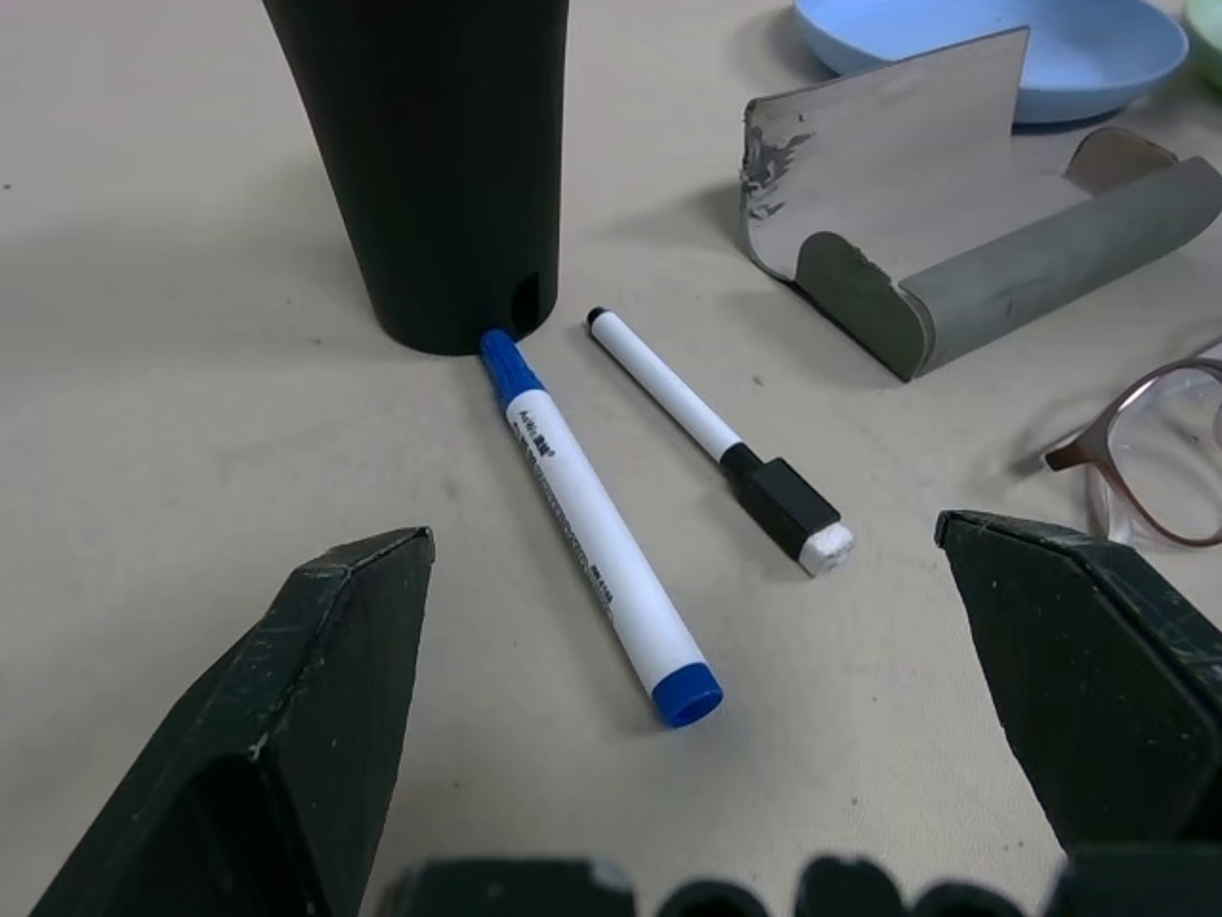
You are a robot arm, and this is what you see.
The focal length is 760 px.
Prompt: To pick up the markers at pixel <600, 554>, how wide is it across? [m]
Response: 0.012 m

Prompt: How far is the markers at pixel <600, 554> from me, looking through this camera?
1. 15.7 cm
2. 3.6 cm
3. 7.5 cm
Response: 1. 15.7 cm

